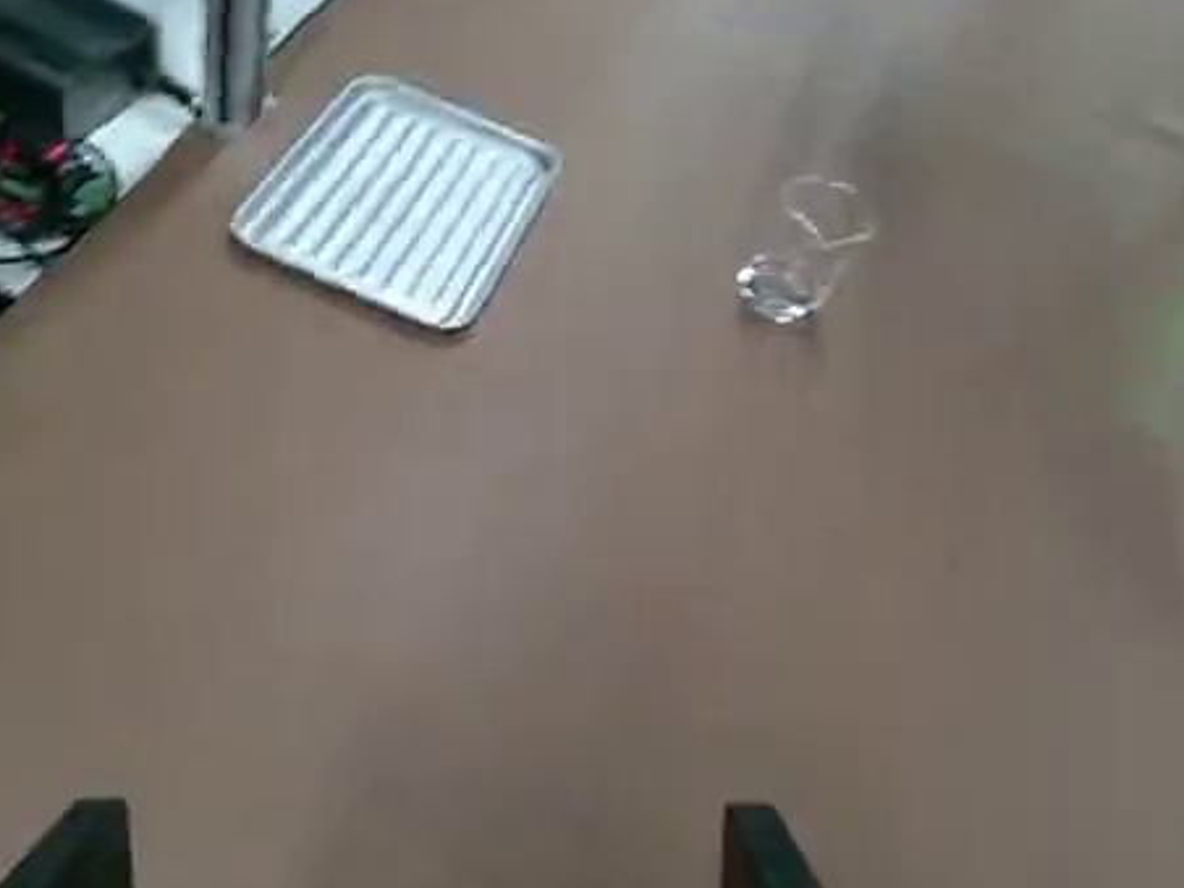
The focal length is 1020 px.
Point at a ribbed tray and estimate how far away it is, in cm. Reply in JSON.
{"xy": [404, 200], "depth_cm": 82.8}
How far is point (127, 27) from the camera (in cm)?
80.1
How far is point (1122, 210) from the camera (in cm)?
107.9
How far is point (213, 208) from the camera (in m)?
0.78
